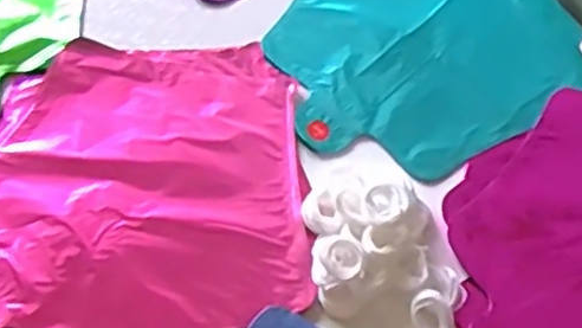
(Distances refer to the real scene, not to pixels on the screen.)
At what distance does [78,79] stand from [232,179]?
136 millimetres

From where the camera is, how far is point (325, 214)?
48.0cm

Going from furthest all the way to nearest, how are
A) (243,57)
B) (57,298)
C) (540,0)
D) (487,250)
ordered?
(540,0) > (243,57) > (487,250) > (57,298)

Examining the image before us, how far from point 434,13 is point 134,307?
32.1 cm

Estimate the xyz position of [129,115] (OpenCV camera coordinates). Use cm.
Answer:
(-11.3, -3.4, 51.2)

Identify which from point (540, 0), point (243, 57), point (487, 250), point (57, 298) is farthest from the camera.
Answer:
point (540, 0)

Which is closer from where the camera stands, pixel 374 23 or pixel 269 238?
pixel 269 238

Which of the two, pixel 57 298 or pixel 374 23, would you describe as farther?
pixel 374 23

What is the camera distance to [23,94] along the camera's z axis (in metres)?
0.51

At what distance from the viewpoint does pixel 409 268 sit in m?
0.46

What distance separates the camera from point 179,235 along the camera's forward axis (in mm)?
474

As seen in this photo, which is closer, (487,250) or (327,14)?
(487,250)

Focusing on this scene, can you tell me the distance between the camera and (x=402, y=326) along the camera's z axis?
460 millimetres

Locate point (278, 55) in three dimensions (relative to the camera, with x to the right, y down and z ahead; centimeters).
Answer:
(-1.0, -8.1, 55.0)

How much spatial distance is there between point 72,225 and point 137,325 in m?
0.08

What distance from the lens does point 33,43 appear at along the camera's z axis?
1.734ft

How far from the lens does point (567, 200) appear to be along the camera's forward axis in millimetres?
512

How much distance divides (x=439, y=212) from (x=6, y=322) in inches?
11.09

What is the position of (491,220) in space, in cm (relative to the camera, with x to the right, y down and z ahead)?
(13.1, 3.7, 50.3)

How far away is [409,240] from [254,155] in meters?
0.12

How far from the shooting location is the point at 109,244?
46.4cm

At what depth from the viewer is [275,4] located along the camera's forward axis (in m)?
0.57

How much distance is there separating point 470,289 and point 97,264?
23.3cm
